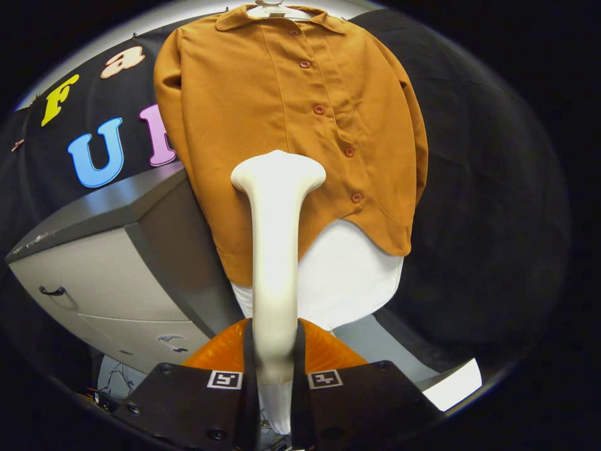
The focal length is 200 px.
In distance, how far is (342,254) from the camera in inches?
13.81

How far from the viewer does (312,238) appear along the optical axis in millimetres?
317

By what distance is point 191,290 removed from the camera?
0.202 m

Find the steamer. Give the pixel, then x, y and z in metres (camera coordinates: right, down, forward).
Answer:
[275, 250], at (-0.017, 0.019, 0.134)

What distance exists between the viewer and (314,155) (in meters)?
0.276

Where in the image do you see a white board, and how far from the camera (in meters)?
(354,275), 0.379 meters

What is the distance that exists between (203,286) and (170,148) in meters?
0.697

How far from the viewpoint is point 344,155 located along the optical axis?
288 millimetres

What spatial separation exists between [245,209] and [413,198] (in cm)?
30.6

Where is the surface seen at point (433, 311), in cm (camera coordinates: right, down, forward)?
(62.5, 43.2, 71.0)

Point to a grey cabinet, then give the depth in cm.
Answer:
(108,275), 13.7 cm

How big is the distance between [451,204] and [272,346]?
2.539 ft

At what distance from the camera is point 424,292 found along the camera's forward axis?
76.2 centimetres

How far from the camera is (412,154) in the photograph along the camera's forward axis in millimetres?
308

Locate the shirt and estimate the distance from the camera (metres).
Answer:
(284, 125), 0.252 metres

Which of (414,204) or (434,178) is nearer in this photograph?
(414,204)

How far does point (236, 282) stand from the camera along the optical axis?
0.322m

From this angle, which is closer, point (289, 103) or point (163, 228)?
point (163, 228)

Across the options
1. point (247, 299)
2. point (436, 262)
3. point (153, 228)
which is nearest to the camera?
point (153, 228)

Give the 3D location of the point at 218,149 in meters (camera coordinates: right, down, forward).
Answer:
(-0.104, -0.115, 0.235)

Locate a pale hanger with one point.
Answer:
(275, 10)

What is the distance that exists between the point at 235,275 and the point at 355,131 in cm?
32.7
